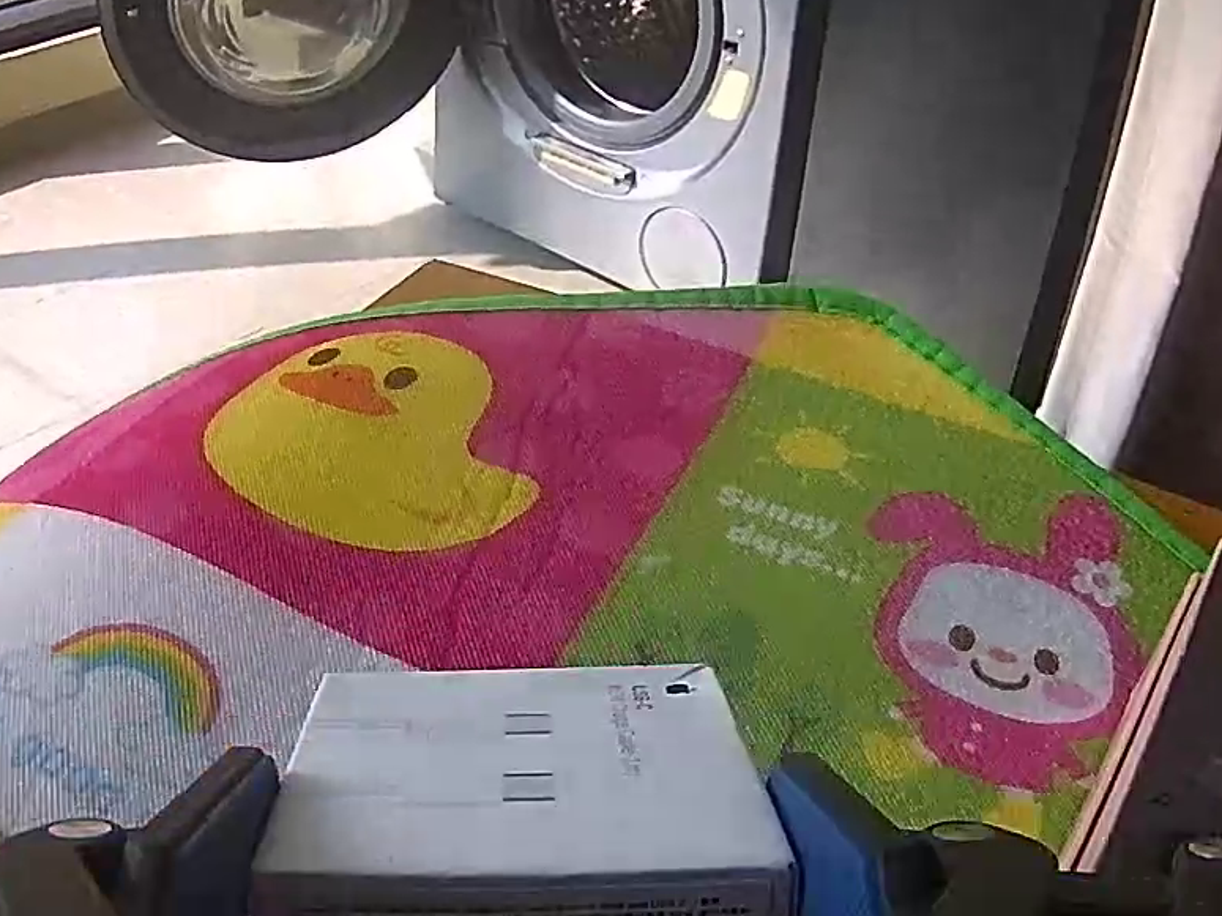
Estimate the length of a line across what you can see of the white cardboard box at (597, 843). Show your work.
True span ≈ 5.3 cm
Edge pixels: (260, 853), (785, 838)
Apparent span = √((785 − 260)² + (853 − 838)²) = 525 px
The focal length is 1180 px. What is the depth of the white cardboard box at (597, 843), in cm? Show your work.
Depth = focal length × true span / apparent span = 1180 × 5.3 / 525 = 11.9 cm
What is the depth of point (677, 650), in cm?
33.7
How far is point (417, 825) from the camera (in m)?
0.12
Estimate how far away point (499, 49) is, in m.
1.54
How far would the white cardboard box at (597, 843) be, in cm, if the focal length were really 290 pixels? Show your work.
Depth = focal length × true span / apparent span = 290 × 5.3 / 525 = 2.9 cm
